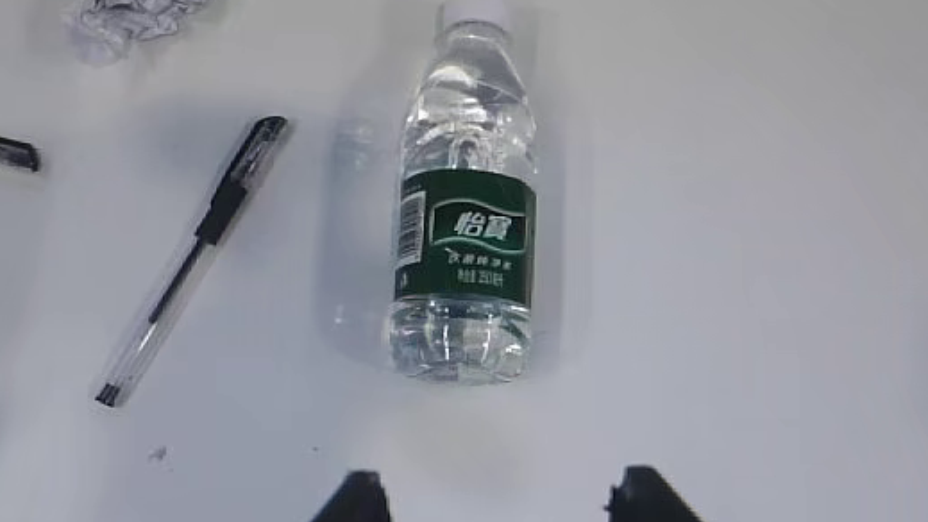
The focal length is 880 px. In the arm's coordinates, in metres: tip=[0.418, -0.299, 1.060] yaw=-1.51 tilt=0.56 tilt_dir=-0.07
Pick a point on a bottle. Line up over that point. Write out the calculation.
Bottle: pixel (464, 247)
Spot straight below the gripper: (435, 448)
Gap right in the image: about 0.009 m
Gap up in the image: about 0.082 m
Image right, in the arm's axes = (cos(yaw), sin(yaw)) = (cos(-1.51), sin(-1.51)) = (0.061, -0.998)
Image up, in the arm's axes = (-sin(yaw), cos(yaw)) = (0.998, 0.061)
Move = gap right * image right + gap up * image up = 0.009 * (0.061, -0.998) + 0.082 * (0.998, 0.061) = (0.082, -0.004) m
New position = tip + move = (0.418, -0.299) + (0.082, -0.004) = (0.500, -0.303) m
Distance to move = sqrt(0.082^2 + (-0.004)^2) = 0.082 m
Lined up to begin with (within 0.02 m)? 0.082 >= 0.02, so no
